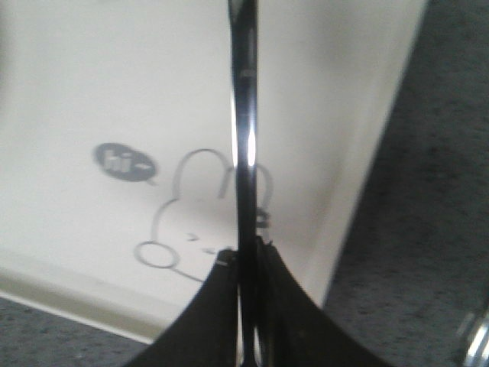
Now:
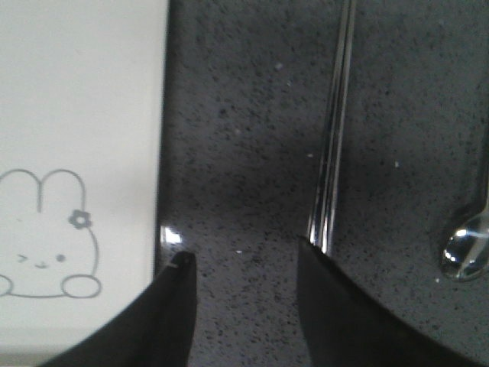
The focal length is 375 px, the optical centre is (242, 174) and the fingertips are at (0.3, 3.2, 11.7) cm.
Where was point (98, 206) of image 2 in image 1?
[280, 211]
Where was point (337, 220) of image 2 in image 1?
out of view
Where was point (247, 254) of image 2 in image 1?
[411, 306]
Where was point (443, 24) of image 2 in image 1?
out of view
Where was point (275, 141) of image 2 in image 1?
[480, 199]
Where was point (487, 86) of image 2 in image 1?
out of view
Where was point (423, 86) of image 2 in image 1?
out of view
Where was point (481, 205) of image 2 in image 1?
out of view
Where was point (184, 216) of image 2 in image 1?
[358, 247]
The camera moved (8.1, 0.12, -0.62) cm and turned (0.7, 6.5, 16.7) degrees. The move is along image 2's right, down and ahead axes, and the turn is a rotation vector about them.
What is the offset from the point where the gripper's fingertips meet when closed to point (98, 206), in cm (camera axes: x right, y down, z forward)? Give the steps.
Same point in image 1: (280, 211)
Lens distortion: small
With the camera's turn undone = (280, 211) rotated by (-0.7, -6.5, -16.7) degrees = (248, 209)
Disparity in x = 248 - 98 = 150 px
Pixels from centre = 248 - 242 = 6 px
Depth = (focal length * move right - pixels from centre * move ahead) / disparity = (375 * 8.1 - 6 * (-0.62)) / 150 = (3037.5 - (-3.72)) / 150 = 3041.22 / 150 = 20.3 cm
Right of the camera = (x - centre x) * depth / focal length = (98 - 242) * 20.3 / 375 = -7.8 cm
Down from the camera = (y - centre y) * depth / focal length = (206 - 174) * 20.3 / 375 = 1.7 cm
Offset = (right, down, depth) - fingertips = (-7.8, 1.7, 20.3) - (0.3, 3.2, 11.7) = (-8.1, -1.5, 8.6) cm
Would the fingertips close on that exact spot? no
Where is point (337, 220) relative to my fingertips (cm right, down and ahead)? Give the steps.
Same point in image 1: out of view, so can't triangulate
Depth ≈ 22.4 cm
Right of the camera = (x - centre x) * depth / focal length = (337 - 242) * 22.4 / 375 = 5.7 cm
Down from the camera = (y - centre y) * depth / focal length = (220 - 174) * 22.4 / 375 = 2.7 cm
Offset = (right, down, depth) - fingertips = (5.7, 2.7, 22.4) - (0.3, 3.2, 11.7) = (5.4, -0.5, 10.7) cm
Would the fingertips close on that exact spot? no
